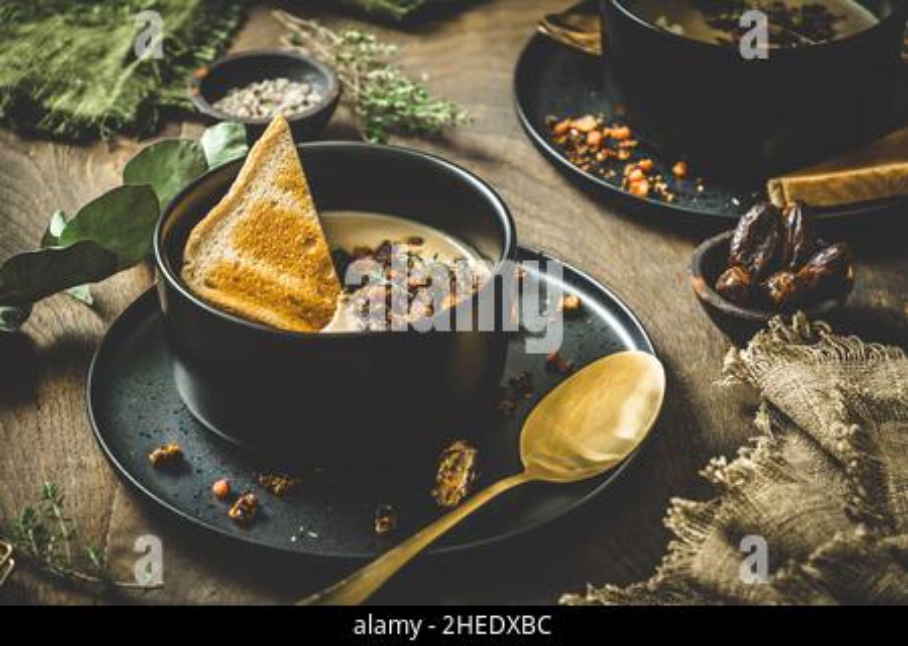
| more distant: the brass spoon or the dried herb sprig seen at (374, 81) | dried herb sprig |
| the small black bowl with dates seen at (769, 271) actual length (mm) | 68 |
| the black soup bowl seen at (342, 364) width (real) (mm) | 136 |
